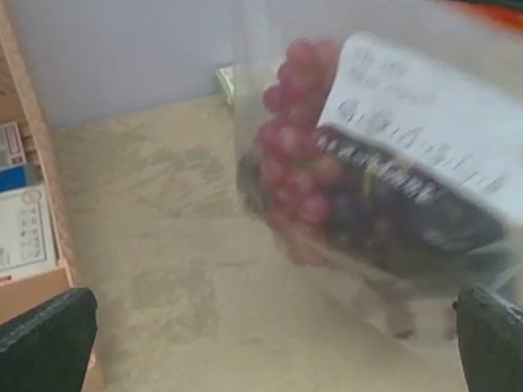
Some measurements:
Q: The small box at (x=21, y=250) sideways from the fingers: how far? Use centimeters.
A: left 23.1 cm
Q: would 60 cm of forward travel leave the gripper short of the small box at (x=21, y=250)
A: no
